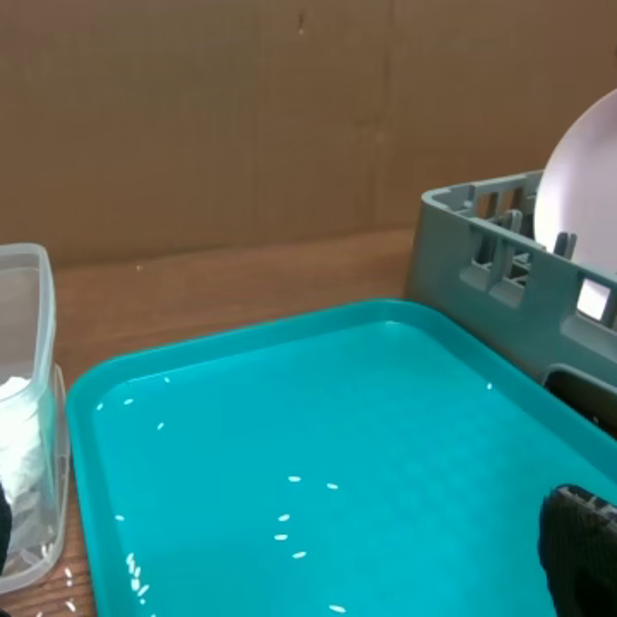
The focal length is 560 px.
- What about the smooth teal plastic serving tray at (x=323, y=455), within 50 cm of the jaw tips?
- yes
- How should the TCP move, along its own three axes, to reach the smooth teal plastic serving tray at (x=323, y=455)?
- 2.8 cm right, 15.8 cm down, 19.7 cm forward
